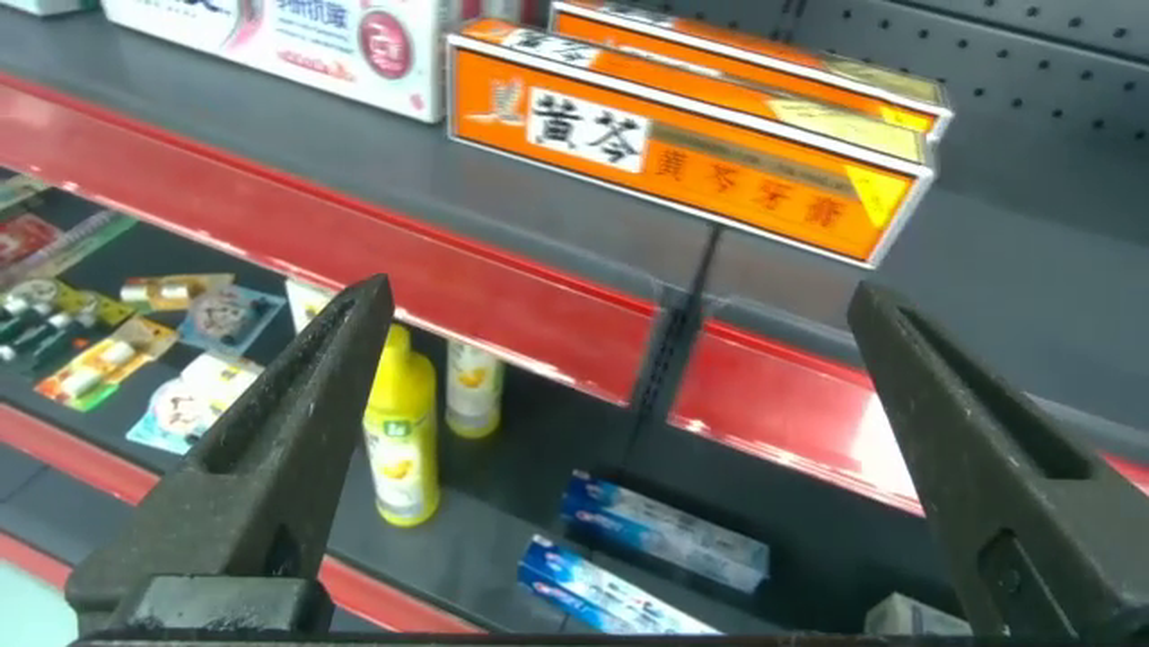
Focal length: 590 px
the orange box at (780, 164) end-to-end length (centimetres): 19
